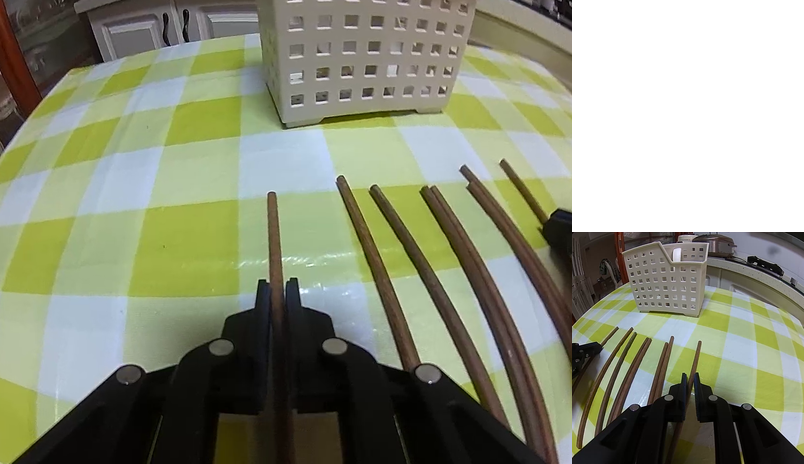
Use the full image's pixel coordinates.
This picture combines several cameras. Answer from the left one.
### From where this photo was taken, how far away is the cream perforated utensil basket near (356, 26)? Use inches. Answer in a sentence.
The cream perforated utensil basket near (356, 26) is at a depth of 5.7in.

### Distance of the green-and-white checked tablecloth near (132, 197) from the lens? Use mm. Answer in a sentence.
In this image, the depth of the green-and-white checked tablecloth near (132, 197) is roughly 171mm.

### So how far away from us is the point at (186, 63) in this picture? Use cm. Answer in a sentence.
From the lens, the point at (186, 63) is about 28.3cm away.

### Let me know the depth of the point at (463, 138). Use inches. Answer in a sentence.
The distance from the camera to the point at (463, 138) is 7.7in.

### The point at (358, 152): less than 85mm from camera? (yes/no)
no

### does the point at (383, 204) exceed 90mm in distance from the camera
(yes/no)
yes

